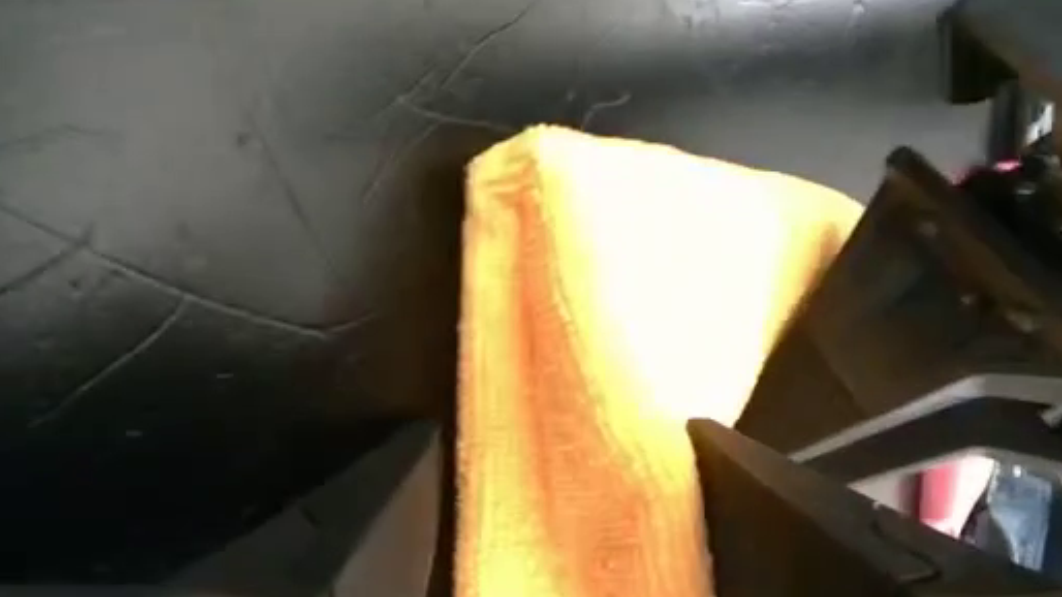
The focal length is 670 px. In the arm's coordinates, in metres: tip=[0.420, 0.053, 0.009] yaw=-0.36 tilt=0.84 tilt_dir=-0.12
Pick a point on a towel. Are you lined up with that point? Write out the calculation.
Towel: at (594, 329)
Going straight down, the gripper lands at: (558, 445)
Offset right in the picture ≈ -0.002 m
Offset up in the picture ≈ 0.020 m
Picture right, in the arm's axes = (cos(yaw), sin(yaw)) = (cos(-0.36), sin(-0.36)) = (0.936, -0.352)
Picture up, in the arm's axes = (-sin(yaw), cos(yaw)) = (0.352, 0.936)
Move = offset right · picture right + offset up · picture up = -0.002 · (0.936, -0.352) + 0.020 · (0.352, 0.936) = (0.005, 0.019) m
Target = tip + move = (0.420, 0.053) + (0.005, 0.019) = (0.425, 0.072) m
Length of the move = √(0.005² + 0.019²) = 0.01965 m
Lined up (within 0.02 m)? 0.01965 < 0.02, so yes
